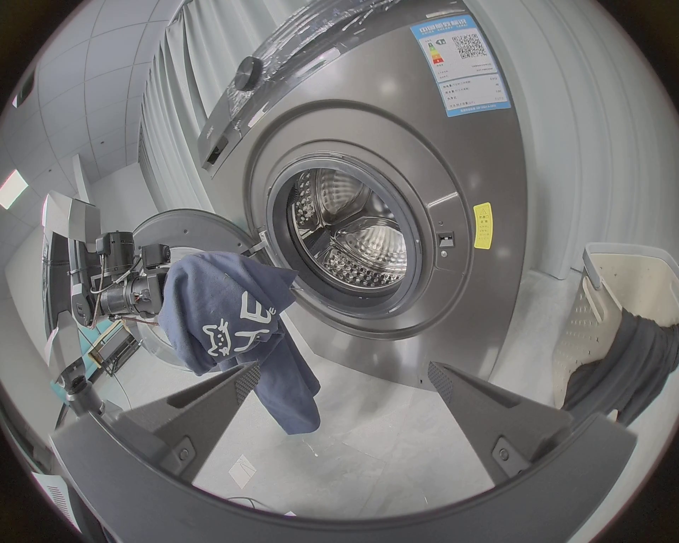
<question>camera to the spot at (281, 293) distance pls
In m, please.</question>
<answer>0.224 m</answer>
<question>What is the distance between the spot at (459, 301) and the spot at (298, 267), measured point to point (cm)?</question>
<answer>35.4 cm</answer>
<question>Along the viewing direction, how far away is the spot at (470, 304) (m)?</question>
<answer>0.235 m</answer>
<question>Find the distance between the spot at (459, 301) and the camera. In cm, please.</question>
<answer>24.4 cm</answer>
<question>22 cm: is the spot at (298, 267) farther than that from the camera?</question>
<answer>yes</answer>
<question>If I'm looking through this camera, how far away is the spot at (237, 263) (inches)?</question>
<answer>7.5 in</answer>
